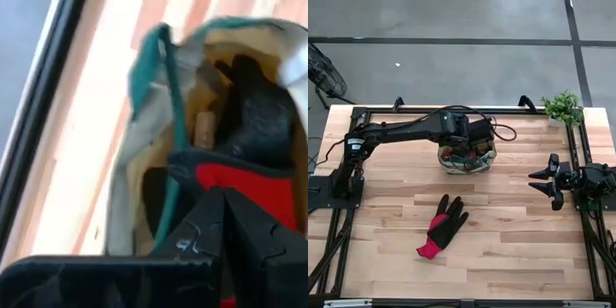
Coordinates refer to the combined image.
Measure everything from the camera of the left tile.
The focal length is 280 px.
Taking 50 cm as the threshold, is pixel [88, 75] beyond it from the camera?
1) No 2) Yes
1
does the camera sit more than 85 cm from pixel [33, 226]
1) No 2) Yes
1
In this picture, how far from the camera is pixel [126, 100]?
1) 17 cm 2) 5 cm 3) 9 cm 4) 32 cm
4
If you stretched a string from pixel [52, 115] straight to pixel [33, 226], how long would it be?
1) 26 cm 2) 14 cm 3) 7 cm
2
